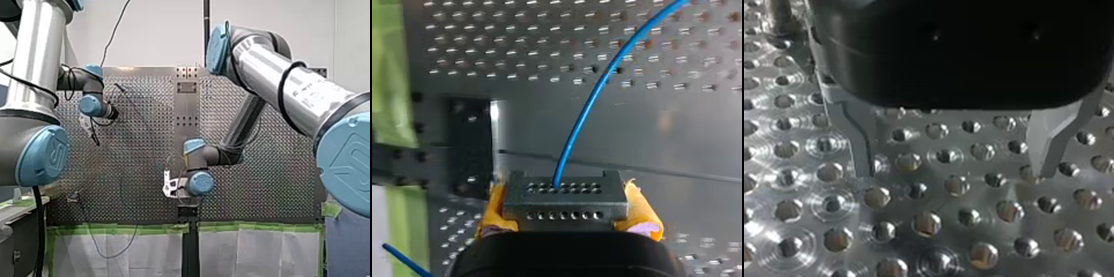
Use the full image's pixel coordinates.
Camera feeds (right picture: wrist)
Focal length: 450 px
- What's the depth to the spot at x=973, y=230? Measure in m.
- 0.14 metres
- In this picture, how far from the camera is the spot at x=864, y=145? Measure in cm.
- 14 centimetres
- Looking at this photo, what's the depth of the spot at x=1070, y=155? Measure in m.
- 0.17 metres
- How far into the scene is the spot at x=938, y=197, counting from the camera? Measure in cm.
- 15 centimetres
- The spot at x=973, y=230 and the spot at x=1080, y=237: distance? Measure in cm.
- 3 centimetres
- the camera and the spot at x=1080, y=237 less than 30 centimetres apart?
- yep
